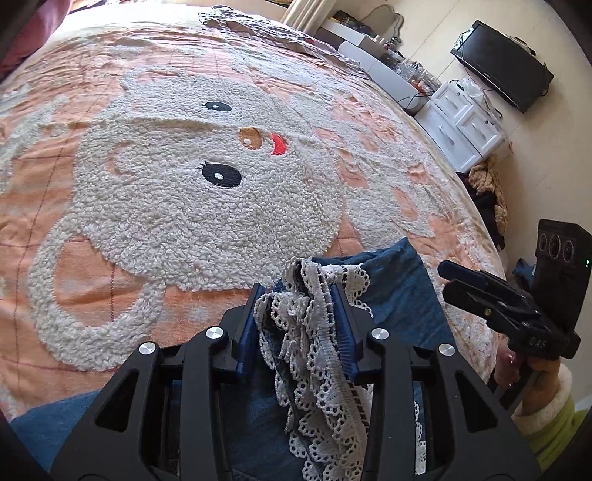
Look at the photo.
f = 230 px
[request] Could you tell me how far apart point 291,357 and point 208,347 really are? Say it as you would aloud.
[reply] four centimetres
[request] how far past point 208,347 is point 281,201, depth-wise
Say it as you would aloud.
[reply] eleven centimetres
[request] Camera distance of point 214,165? Say it as you would aloud.
[reply] seventeen centimetres
[request] For point 446,110 and point 419,375, how much farther from the camera is the first? Say it as you would aloud.
[reply] ninety-eight centimetres
[request] Any idea how far point 214,165 is from point 446,110? Say it as you would aloud.
[reply] one hundred fifty-four centimetres
[request] Point 291,357 is how far from the camera? Say it as you would aloud.
[reply] nine centimetres
[request] Determine whether point 353,416 is positioned at a distance of less than 20 centimetres from the camera. Write 1 for yes and 0 for no.
[reply] 1
